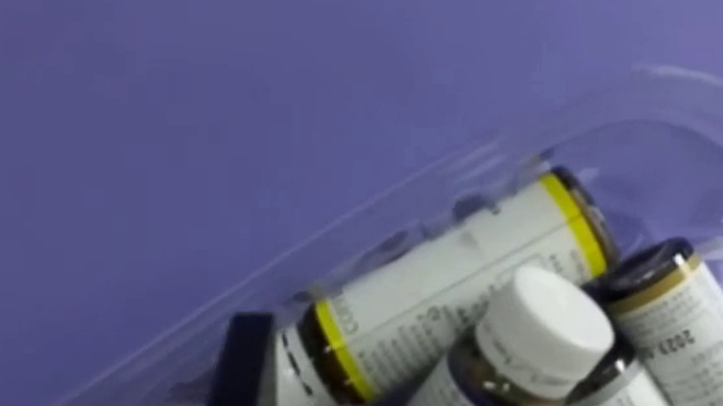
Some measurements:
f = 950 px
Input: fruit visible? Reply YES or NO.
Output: NO
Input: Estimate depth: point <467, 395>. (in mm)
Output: 179
